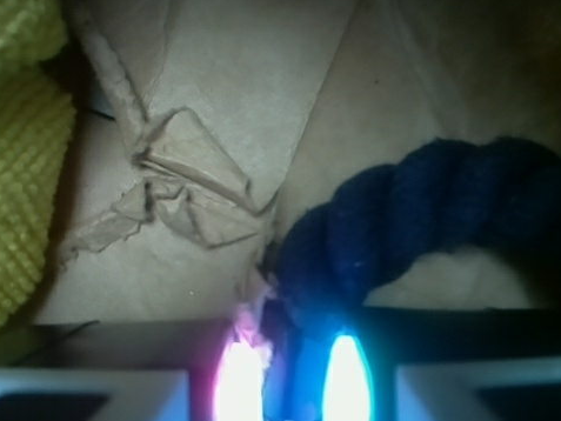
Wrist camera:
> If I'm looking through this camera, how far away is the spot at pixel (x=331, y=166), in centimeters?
8.6 centimeters.
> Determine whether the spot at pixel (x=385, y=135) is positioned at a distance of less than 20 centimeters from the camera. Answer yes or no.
Yes.
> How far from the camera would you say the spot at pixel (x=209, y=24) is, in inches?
3.3 inches.
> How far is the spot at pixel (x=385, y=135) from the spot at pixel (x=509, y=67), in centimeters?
3.4 centimeters.
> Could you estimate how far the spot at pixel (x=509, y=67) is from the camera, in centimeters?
8.7 centimeters.
